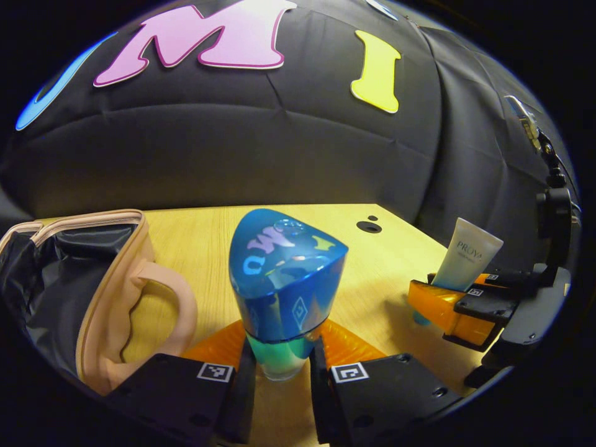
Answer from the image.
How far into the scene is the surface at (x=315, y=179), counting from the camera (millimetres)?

Looks like 446 mm.

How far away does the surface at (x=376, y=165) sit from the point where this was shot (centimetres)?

About 47.0 cm.

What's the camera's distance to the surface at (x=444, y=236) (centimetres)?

It's about 56.1 cm away.

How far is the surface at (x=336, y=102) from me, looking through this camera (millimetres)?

It's roughly 334 mm from the lens.

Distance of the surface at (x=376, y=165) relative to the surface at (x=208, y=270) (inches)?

Just about 18.1 in.

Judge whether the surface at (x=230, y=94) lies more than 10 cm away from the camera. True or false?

True

